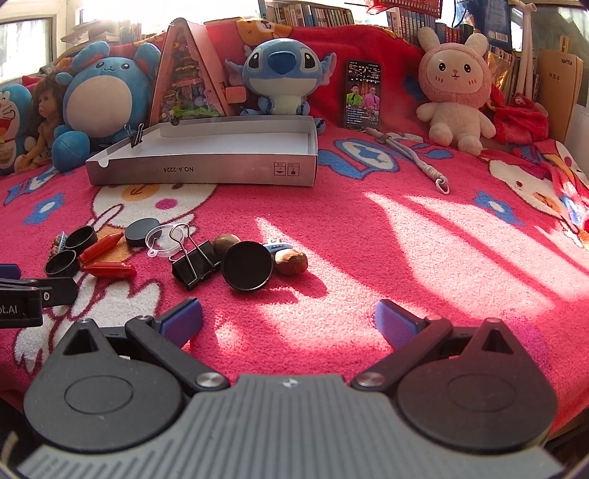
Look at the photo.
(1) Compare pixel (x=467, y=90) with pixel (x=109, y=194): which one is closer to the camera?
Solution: Pixel (x=109, y=194)
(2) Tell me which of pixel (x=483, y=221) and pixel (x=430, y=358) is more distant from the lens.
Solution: Pixel (x=483, y=221)
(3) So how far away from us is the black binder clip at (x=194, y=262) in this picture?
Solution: Approximately 7.0 inches
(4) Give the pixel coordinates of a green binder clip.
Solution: Green binder clip not found
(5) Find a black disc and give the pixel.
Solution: (x=247, y=266)
